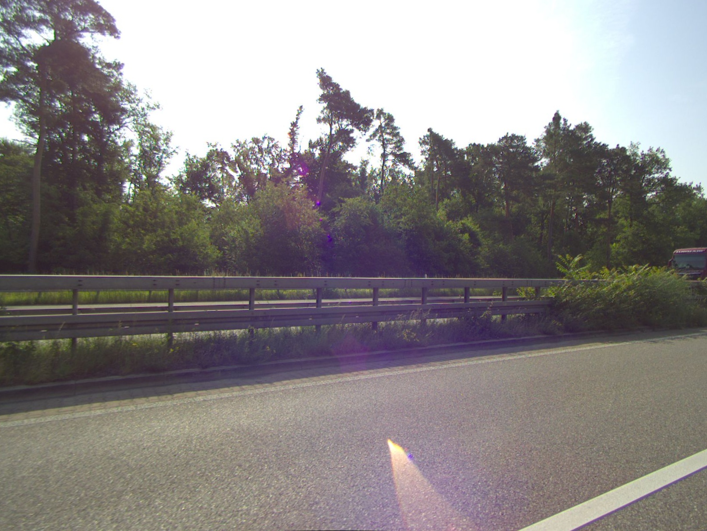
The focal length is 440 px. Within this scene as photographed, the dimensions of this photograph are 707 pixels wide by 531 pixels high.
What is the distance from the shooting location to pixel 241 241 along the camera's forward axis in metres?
32.1

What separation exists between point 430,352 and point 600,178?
198 ft

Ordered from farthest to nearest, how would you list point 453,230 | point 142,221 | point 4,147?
point 4,147 > point 453,230 > point 142,221

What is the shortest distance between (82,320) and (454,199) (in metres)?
69.0

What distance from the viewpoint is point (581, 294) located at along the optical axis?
11632mm

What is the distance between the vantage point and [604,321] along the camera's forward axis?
37.3 feet

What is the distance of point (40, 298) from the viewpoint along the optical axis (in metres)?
16.4

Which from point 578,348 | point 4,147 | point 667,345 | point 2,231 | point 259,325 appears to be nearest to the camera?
point 259,325

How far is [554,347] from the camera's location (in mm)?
8699

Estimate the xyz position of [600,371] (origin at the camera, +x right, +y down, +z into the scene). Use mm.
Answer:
(3771, 1566, 6772)

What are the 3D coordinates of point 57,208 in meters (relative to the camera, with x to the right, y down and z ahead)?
(-23.81, -4.38, 34.25)

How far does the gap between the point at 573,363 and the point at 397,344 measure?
2947 millimetres

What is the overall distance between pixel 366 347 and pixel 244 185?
4950 centimetres

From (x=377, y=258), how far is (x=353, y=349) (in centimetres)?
3084

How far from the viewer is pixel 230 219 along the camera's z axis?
37637 mm

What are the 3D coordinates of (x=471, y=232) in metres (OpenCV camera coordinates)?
(12.63, -3.39, 47.11)

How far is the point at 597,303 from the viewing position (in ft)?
37.1

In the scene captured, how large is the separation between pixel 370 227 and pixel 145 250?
1851cm

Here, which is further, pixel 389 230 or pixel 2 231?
pixel 389 230

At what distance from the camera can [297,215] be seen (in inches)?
1454

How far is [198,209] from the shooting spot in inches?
1526

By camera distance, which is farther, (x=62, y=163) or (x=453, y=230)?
(x=453, y=230)

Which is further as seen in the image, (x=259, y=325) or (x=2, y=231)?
(x=2, y=231)
